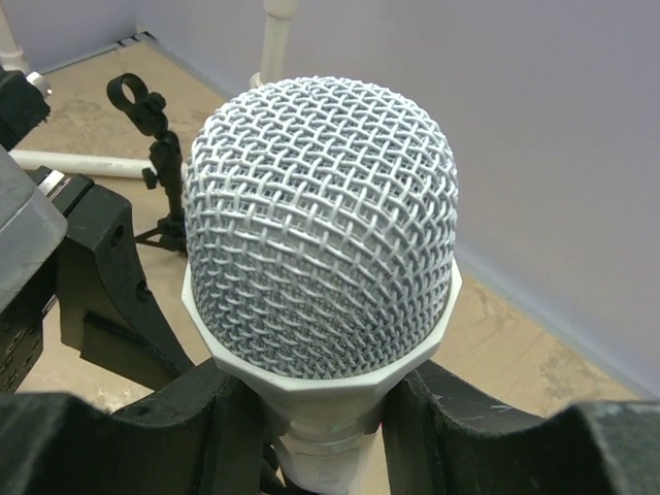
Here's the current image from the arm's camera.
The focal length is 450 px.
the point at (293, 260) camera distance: 2.5 inches
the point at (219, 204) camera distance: 2.6 inches
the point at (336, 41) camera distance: 23.8 inches
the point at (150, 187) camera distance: 17.6 inches
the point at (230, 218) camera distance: 2.6 inches
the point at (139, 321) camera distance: 6.2 inches
